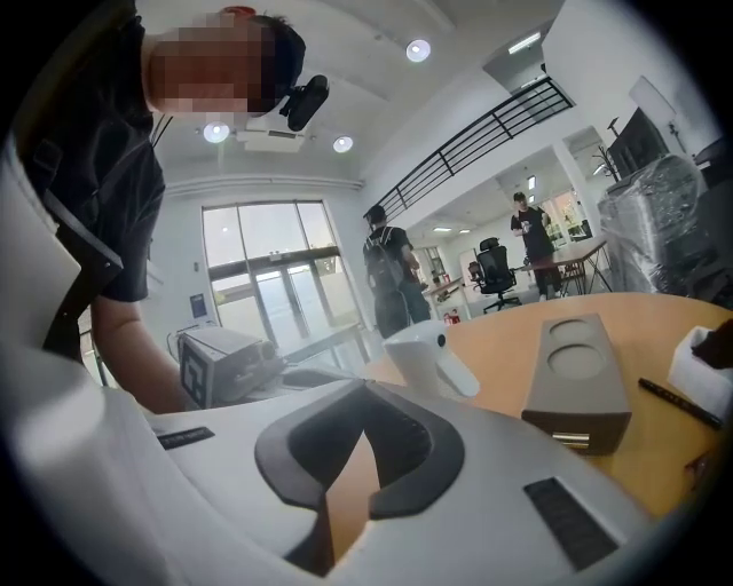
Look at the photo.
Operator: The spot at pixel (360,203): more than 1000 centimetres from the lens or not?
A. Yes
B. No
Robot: B
